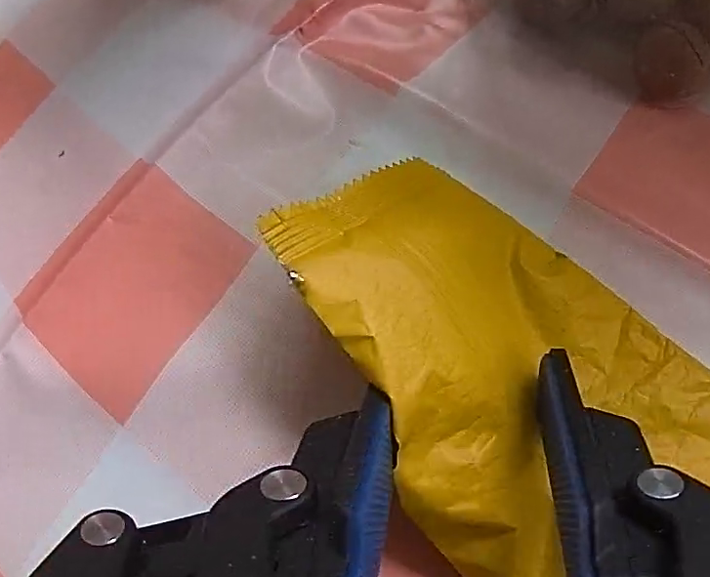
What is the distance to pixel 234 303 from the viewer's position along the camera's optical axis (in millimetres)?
145

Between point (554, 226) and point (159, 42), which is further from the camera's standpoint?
point (159, 42)

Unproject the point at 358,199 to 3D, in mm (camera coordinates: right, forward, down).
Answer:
(1, 130, -19)

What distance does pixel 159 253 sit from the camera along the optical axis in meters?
0.152

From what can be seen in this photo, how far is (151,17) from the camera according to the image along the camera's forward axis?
0.196 m

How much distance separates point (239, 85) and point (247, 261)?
0.058 m

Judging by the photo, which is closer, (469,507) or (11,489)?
(469,507)

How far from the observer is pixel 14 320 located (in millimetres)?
151

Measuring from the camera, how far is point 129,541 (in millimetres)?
73

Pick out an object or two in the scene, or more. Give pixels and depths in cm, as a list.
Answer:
- yellow wrapper (477, 369): 11.0 cm

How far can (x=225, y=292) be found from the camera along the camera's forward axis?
0.147 m

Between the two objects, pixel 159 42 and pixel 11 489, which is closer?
pixel 11 489

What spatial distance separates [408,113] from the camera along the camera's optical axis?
16.1cm

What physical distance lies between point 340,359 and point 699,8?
0.447ft

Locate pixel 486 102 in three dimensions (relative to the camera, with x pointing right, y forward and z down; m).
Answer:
(0.036, 0.161, -0.052)

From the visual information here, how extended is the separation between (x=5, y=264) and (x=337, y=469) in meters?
0.129

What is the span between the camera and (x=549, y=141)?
15.3 cm

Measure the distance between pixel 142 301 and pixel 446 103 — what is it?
3.88 inches
